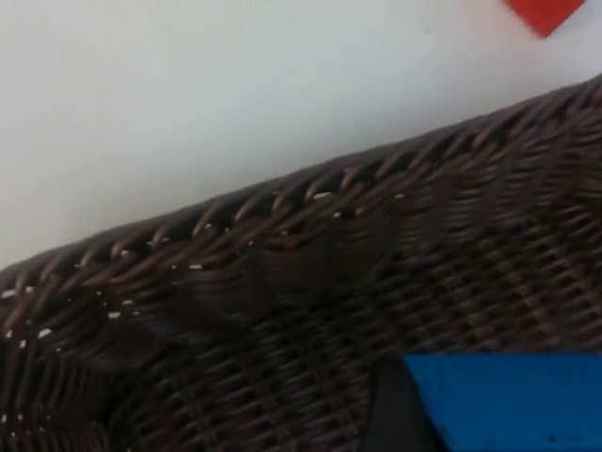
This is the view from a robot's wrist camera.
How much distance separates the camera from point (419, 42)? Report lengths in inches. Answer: 10.5 in
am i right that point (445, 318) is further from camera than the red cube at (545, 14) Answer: nope
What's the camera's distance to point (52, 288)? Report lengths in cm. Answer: 15.3 cm
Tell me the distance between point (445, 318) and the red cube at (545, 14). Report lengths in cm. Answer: 15.1 cm
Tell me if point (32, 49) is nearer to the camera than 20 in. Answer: yep
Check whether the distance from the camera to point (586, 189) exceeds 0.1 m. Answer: yep
